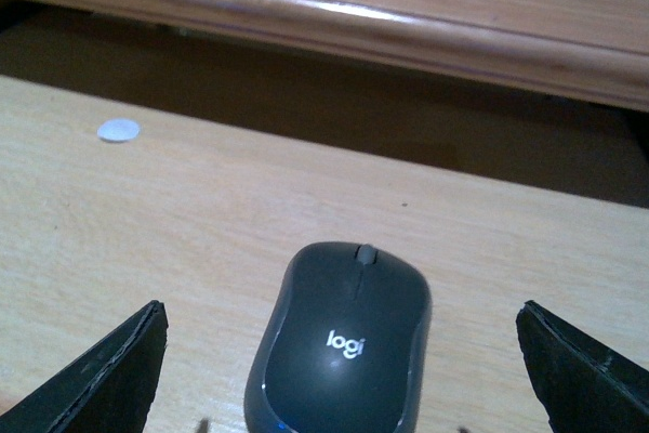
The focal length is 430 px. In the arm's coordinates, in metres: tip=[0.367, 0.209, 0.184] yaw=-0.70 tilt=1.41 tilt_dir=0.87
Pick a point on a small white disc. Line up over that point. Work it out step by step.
Small white disc: at (120, 131)
Going straight down, the gripper lands at: (321, 402)
Offset right in the image ≈ -0.118 m
Offset up in the image ≈ 0.175 m
Image right, in the arm's axes = (cos(yaw), sin(yaw)) = (cos(-0.70), sin(-0.70)) = (0.765, -0.644)
Image up, in the arm's axes = (-sin(yaw), cos(yaw)) = (0.644, 0.765)
Move = offset right × image right + offset up × image up = -0.118 × (0.765, -0.644) + 0.175 × (0.644, 0.765) = (0.022, 0.210) m
Goal = tip + move = (0.367, 0.209) + (0.022, 0.210) = (0.389, 0.419) m
Distance to move = √(0.022² + 0.210²) = 0.211 m
Lined up before moving (within 0.02 m)? 0.211 ≥ 0.02, so no
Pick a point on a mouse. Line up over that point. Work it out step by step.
Mouse: at (341, 358)
Going straight down, the gripper lands at: (321, 402)
Offset right in the image ≈ 0.006 m
Offset up in the image ≈ 0.013 m
Image right, in the arm's axes = (cos(yaw), sin(yaw)) = (cos(-0.70), sin(-0.70)) = (0.765, -0.644)
Image up, in the arm's axes = (-sin(yaw), cos(yaw)) = (0.644, 0.765)
Move = offset right × image right + offset up × image up = 0.006 × (0.765, -0.644) + 0.013 × (0.644, 0.765) = (0.013, 0.006) m
Goal = tip + move = (0.367, 0.209) + (0.013, 0.006) = (0.380, 0.215) m
Distance to move = √(0.013² + 0.006²) = 0.014 m
Lined up before moving (within 0.02 m)? 0.014 < 0.02, so yes
